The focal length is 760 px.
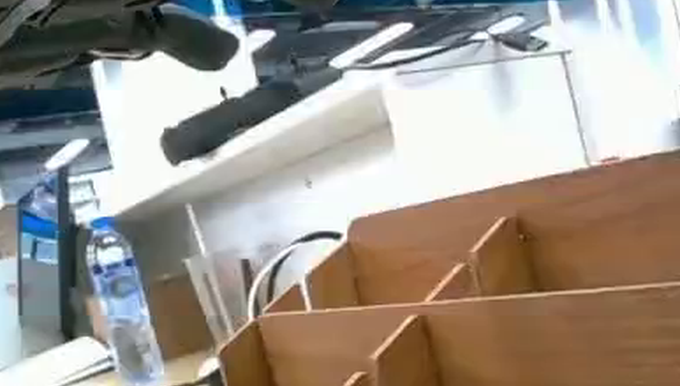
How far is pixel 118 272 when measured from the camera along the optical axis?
3.169 feet

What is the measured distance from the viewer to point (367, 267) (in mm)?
310

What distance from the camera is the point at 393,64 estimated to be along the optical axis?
1.811 feet

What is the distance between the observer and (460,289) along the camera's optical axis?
0.235 m

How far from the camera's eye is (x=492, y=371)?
20.9 cm

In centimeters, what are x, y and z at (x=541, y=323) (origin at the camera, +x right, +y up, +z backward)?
(5.3, -3.4, -19.5)

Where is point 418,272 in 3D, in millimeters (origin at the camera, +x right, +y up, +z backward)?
(30, -31, -291)

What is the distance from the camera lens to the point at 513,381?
0.674ft

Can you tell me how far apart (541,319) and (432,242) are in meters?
0.093

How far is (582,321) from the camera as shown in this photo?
0.187 m

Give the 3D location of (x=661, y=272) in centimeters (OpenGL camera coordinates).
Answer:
(9.4, -2.3, -21.9)

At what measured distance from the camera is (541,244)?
0.247m

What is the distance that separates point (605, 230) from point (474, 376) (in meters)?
0.061

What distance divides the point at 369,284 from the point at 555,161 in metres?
0.346

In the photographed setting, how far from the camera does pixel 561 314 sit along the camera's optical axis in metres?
0.190
